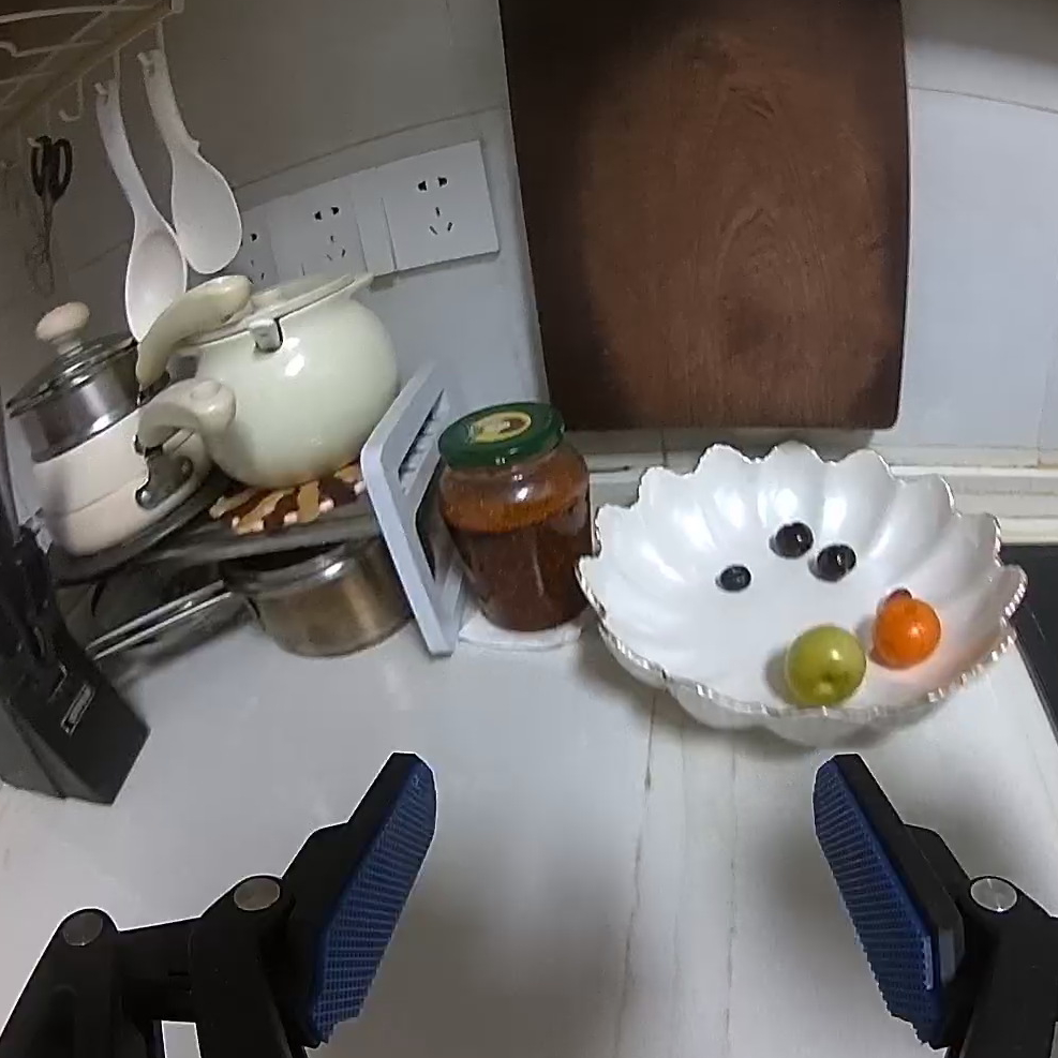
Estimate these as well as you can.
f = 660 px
**With x increasing rightward in the image, would sorting the list [the jar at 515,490, the round green fruit at 824,659] by ascending x leave it unchanged?**
Yes.

**Suppose the jar is moved to where the round green fruit at 824,659 now sits. Which way does it go in the image, right or left?**
Right.

**Would the wooden board at 705,113 appear on the left or right if this photo were shown mirrored?**
Left.

